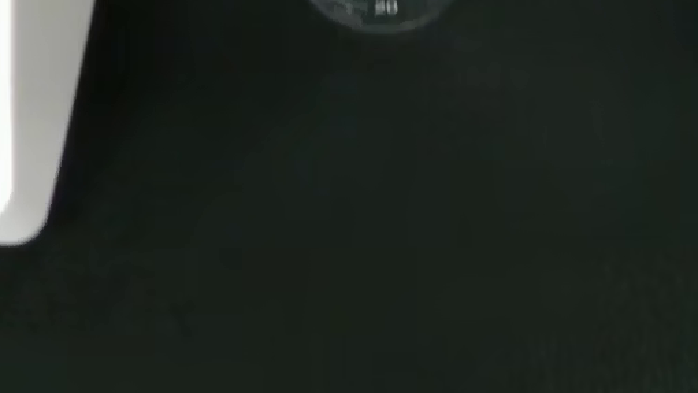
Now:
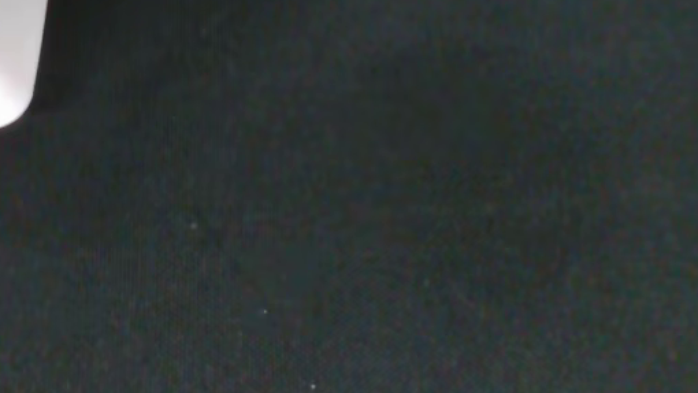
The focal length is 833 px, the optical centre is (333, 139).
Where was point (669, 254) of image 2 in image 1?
[572, 352]
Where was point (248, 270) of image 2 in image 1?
[213, 359]
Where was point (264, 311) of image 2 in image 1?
out of view
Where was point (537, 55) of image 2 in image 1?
[464, 180]
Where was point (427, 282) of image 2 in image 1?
[363, 373]
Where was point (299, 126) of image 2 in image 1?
[262, 237]
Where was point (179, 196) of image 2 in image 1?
[160, 295]
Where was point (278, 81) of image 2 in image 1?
[247, 199]
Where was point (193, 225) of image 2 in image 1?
[170, 320]
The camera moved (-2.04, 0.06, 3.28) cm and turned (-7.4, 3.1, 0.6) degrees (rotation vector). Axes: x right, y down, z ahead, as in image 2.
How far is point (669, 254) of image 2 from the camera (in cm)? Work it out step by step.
Same point in image 1: (572, 352)
Lens distortion: small
Without the rotation = (572, 352) rotated by (7.4, -3.1, -0.6) degrees = (520, 236)
Parallax in x = 520 - 669 = -149 px
Pixels from centre = 520 - 333 = 187 px
Depth = (focal length * move right - pixels from centre * move ahead) / parallax = (833 * (-2.04) - 187 * 3.28) / (-149) = (-1699.32 - 613.36) / (-149) = -2312.68 / (-149) = 15.5 cm
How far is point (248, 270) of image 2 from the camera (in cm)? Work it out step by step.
Same point in image 1: (213, 359)
Lens distortion: small
Without the rotation = (213, 359) rotated by (7.4, -3.1, -0.6) degrees = (172, 250)
Parallax in x = 172 - 248 = -76 px
Pixels from centre = 172 - 333 = -161 px
Depth = (focal length * move right - pixels from centre * move ahead) / parallax = (833 * (-2.04) - (-161) * 3.28) / (-76) = (-1699.32 - (-528.08)) / (-76) = -1171.24 / (-76) = 15.4 cm
